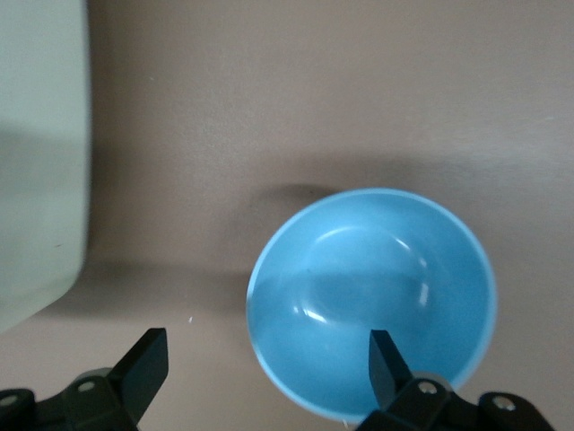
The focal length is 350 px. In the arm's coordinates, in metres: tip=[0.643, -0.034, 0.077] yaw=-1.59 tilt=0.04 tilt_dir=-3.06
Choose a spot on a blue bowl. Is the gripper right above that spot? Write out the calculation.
Blue bowl: at (369, 259)
Where the gripper would land: (272, 314)
Error right in the image ≈ 0.064 m
Error up in the image ≈ 0.026 m
Image right, in the arm's axes = (cos(yaw), sin(yaw)) = (cos(-1.59), sin(-1.59)) = (-0.019, -1.000)
Image up, in the arm's axes = (-sin(yaw), cos(yaw)) = (1.000, -0.019)
Move = error right · image right + error up · image up = 0.064 · (-0.019, -1.000) + 0.026 · (1.000, -0.019) = (0.025, -0.064) m
Goal = tip + move = (0.643, -0.034) + (0.025, -0.064) = (0.668, -0.098) m
Length of the move = √(0.025² + (-0.064)²) = 0.069 m
Lined up (within 0.02 m)? 0.069 ≥ 0.02, so no
